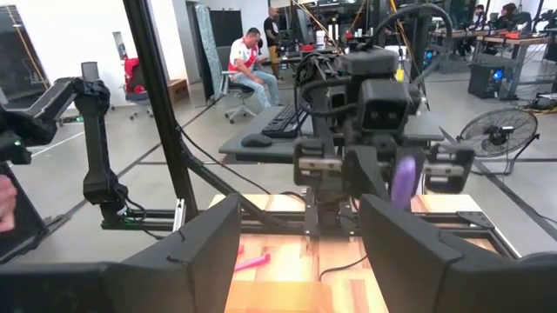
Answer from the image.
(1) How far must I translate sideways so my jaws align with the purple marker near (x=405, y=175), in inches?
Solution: right 4.1 inches
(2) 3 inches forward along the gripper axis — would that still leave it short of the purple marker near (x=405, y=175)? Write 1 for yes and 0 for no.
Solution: 1
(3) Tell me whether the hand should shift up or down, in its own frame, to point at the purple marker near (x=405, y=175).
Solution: down
